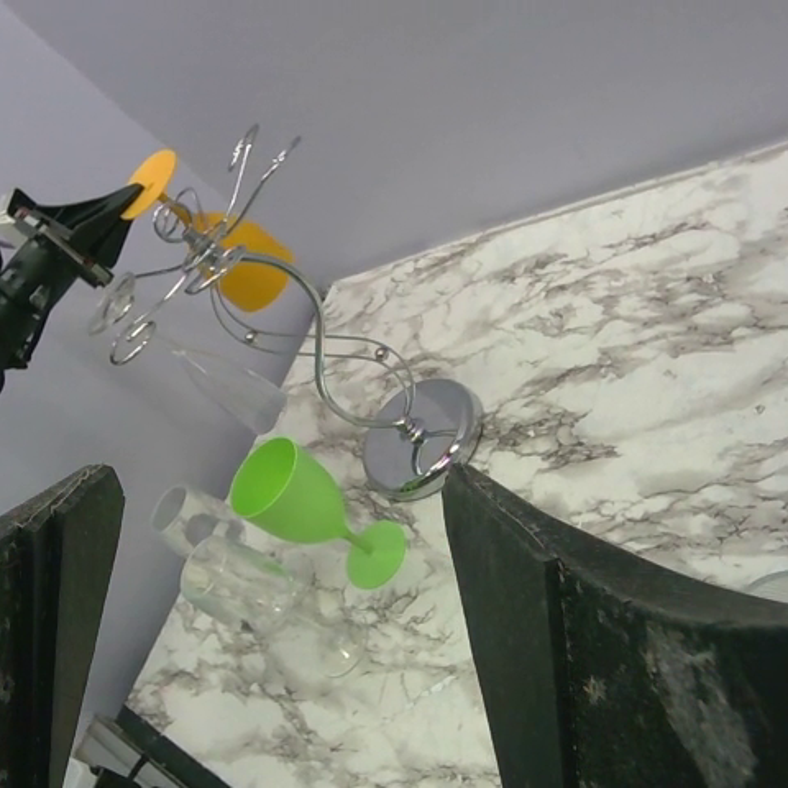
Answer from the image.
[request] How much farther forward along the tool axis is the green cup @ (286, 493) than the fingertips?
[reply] ~20.9 centimetres
